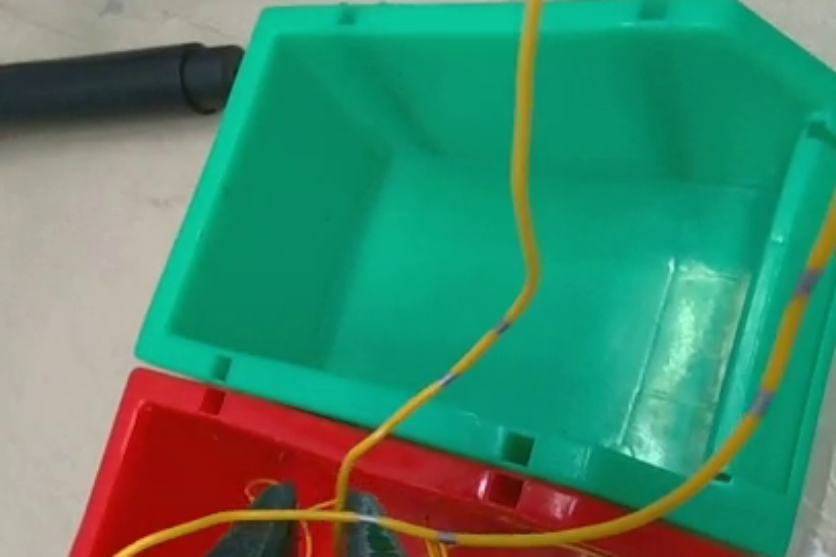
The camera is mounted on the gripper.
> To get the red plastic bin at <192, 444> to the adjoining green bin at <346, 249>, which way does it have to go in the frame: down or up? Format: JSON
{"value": "up"}
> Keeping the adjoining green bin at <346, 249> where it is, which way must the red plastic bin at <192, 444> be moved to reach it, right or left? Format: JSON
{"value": "right"}
